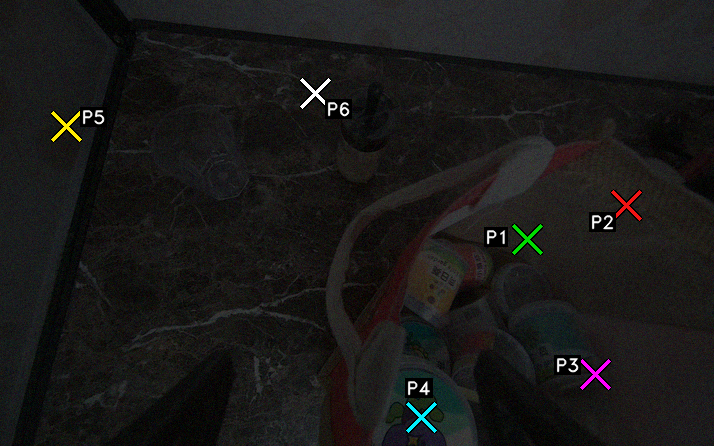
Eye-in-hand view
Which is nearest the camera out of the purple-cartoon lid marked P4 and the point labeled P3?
The purple-cartoon lid marked P4 is closest.
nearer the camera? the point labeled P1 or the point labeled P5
The point labeled P1 is in front.
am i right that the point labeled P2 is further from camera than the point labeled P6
No
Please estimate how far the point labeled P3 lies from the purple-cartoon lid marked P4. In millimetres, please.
About 183 mm.
